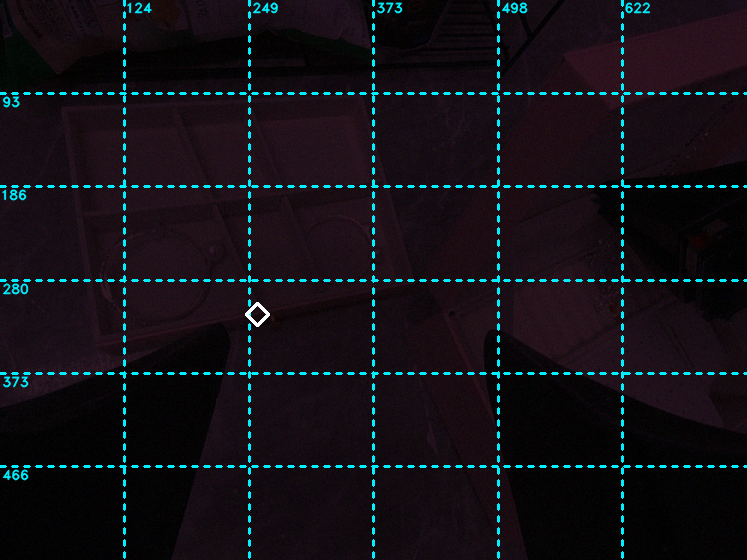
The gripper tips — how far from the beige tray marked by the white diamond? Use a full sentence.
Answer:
Distance from the claw tips to the beige tray marked by the white diamond is estimated at 18.1 centimetres.
